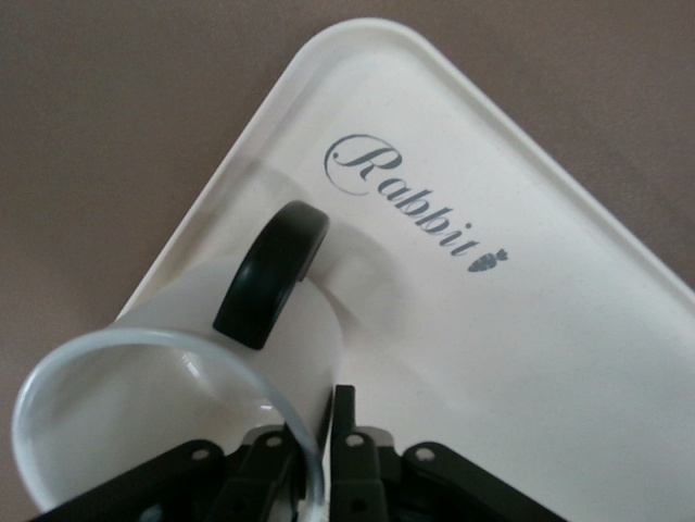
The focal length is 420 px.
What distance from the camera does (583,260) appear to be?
0.574 ft

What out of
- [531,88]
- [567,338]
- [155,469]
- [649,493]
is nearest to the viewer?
[155,469]

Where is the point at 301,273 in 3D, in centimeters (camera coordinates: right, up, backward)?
(-1.4, -0.2, -12.2)

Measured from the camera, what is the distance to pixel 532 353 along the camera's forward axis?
0.191 m

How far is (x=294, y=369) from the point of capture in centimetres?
12.6

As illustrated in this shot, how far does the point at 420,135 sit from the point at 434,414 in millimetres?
132

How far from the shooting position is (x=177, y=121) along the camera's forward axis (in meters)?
0.178

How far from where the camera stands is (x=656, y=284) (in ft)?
0.574

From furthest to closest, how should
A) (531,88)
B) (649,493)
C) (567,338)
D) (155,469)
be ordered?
1. (649,493)
2. (567,338)
3. (531,88)
4. (155,469)

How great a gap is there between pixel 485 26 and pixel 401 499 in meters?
0.161

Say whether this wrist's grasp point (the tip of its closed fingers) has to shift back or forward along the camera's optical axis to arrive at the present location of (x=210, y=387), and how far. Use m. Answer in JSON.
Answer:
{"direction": "forward", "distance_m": 0.036}

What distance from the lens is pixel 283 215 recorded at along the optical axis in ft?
0.399

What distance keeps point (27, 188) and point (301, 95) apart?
0.138 metres

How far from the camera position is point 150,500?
3.73 inches

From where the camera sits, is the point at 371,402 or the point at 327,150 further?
the point at 371,402

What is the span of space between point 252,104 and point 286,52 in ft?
0.080

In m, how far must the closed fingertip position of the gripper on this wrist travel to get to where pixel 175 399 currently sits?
0.071

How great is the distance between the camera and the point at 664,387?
7.44 inches

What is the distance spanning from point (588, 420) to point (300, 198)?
0.556 ft

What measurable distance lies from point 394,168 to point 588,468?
0.575 ft

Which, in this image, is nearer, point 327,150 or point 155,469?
point 155,469

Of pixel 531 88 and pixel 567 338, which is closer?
pixel 531 88

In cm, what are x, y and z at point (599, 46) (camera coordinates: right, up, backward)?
(9.1, 8.0, -15.3)

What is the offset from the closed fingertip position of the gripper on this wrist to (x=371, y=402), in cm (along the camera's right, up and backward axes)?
(2.1, -0.5, -4.3)

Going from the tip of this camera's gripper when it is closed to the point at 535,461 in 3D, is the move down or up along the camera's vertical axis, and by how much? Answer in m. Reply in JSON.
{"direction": "down", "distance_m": 0.036}

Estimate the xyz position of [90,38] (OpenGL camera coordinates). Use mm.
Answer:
(-107, 93, -171)

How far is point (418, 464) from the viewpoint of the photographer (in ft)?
0.349
